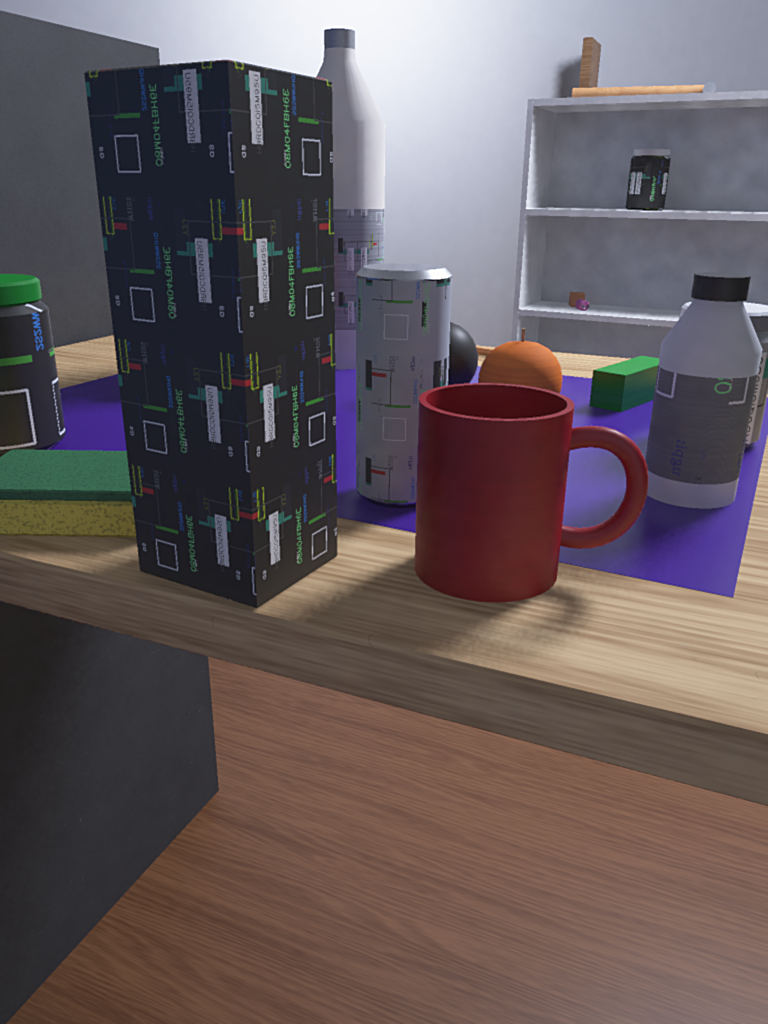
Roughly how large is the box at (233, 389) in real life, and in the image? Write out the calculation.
Physical size ~ 21.4 cm
Endpoints: (206, 61), (251, 606)
Size in the image = sqrt((251 - 206)**2 + (606 - 61)**2) = 547 px
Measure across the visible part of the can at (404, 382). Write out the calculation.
Physical size ~ 13.5 cm
Endpoints: (404, 263), (404, 507)
Size in the image = 507 - 263 = 244 px
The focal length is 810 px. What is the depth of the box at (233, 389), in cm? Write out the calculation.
Depth = focal length * physical size / size in the image = 810 * 21.4 / 547 = 31.7 cm
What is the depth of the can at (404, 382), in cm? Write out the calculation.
Depth = focal length * physical size / size in the image = 810 * 13.5 / 244 = 44.8 cm
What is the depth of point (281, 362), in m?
0.339
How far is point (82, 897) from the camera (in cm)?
115.0
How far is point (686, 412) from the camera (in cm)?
46.4
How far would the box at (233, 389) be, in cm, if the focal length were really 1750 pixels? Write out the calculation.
Depth = focal length * physical size / size in the image = 1750 * 21.4 / 547 = 68.5 cm
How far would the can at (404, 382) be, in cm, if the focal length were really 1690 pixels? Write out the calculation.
Depth = focal length * physical size / size in the image = 1690 * 13.5 / 244 = 93.5 cm
